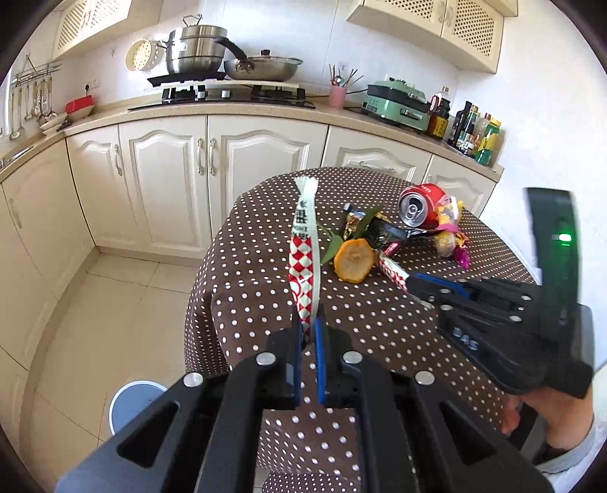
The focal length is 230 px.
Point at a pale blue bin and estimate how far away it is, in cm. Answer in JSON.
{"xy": [133, 410], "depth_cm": 43.1}
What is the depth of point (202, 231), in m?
0.941
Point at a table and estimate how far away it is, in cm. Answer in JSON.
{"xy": [379, 322], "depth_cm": 19.3}
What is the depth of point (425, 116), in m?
0.739
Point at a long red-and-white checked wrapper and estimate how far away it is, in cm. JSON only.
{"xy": [304, 247], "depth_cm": 10.7}
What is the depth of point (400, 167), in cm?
76.7
